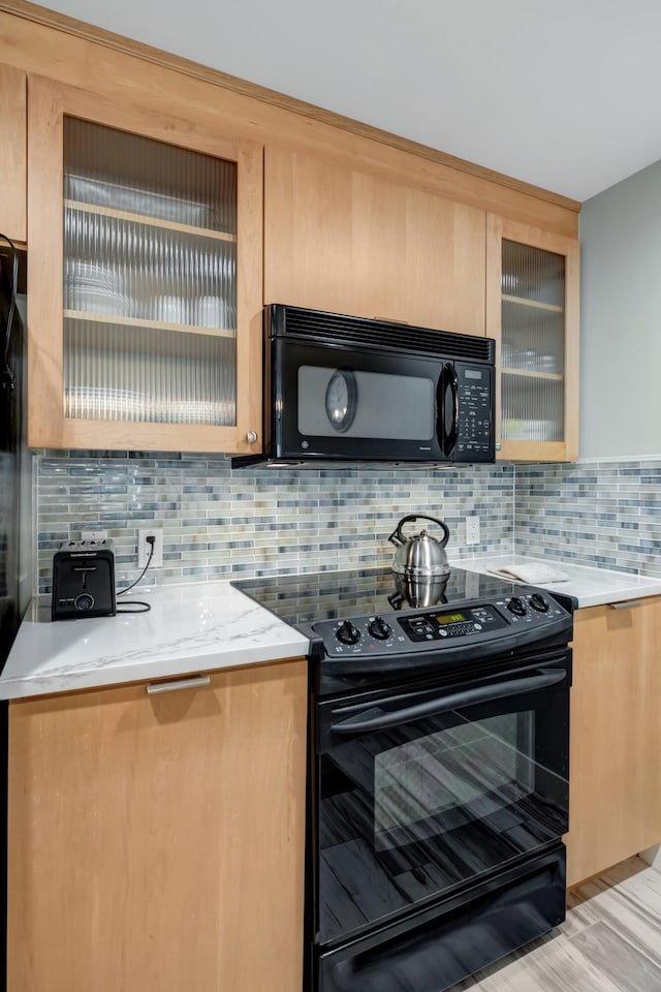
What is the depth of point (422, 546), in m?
1.910
